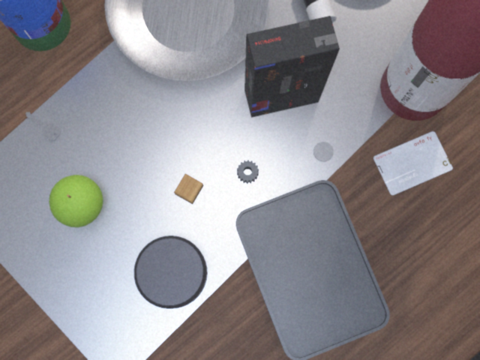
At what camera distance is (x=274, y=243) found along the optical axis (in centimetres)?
79.9

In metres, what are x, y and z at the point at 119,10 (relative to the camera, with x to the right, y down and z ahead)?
(-0.155, -0.217, 0.842)

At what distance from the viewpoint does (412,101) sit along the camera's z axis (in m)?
0.77

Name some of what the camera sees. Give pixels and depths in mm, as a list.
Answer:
- card (412, 163): 821 mm
- can (170, 272): 760 mm

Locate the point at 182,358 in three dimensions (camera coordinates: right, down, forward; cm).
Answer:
(-6.8, 21.1, 77.6)

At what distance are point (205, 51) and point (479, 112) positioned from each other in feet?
1.18

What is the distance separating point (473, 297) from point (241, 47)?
41.9 cm

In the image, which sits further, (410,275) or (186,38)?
(186,38)

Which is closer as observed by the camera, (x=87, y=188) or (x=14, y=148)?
(x=87, y=188)

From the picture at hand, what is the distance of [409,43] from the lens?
27.40 inches

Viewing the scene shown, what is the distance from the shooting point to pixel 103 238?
2.631ft

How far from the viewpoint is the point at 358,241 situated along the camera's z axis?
31.18 inches

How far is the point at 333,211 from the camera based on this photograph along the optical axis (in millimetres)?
806

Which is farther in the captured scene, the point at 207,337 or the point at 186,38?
the point at 186,38

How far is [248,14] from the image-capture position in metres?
0.85

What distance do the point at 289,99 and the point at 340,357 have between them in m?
0.31

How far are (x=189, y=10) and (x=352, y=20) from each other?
0.703 ft

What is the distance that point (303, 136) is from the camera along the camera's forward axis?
0.83m
